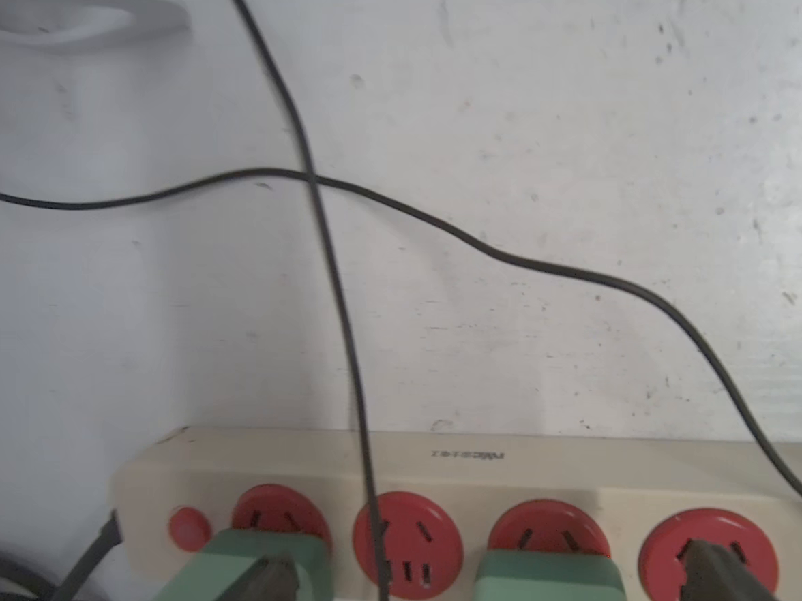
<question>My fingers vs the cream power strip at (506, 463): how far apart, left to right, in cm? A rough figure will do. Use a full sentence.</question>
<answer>To be in line with the cream power strip at (506, 463), the fingertips should slide 2 centimeters right.</answer>
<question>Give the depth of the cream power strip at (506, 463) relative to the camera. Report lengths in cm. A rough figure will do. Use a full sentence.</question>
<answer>Relative to the camera, the cream power strip at (506, 463) sits at a depth of 14 centimeters.</answer>
